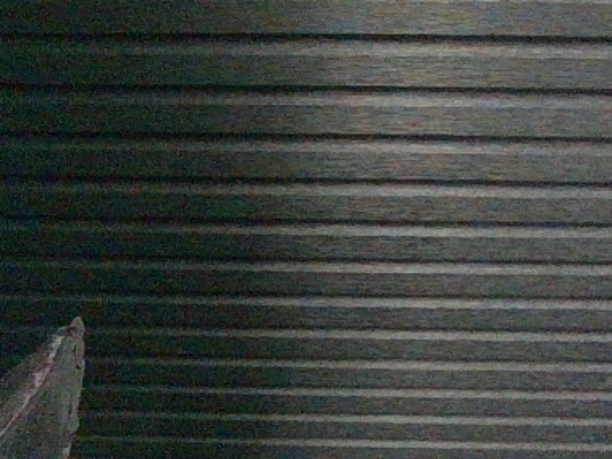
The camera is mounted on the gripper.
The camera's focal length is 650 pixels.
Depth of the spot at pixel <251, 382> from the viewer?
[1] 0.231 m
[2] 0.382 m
2
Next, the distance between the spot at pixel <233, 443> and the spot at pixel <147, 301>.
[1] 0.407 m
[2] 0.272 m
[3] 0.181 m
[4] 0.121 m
4
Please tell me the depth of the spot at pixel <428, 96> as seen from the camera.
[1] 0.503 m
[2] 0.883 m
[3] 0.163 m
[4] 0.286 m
4
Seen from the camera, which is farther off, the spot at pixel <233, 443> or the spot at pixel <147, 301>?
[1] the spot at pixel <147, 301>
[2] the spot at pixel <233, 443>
2
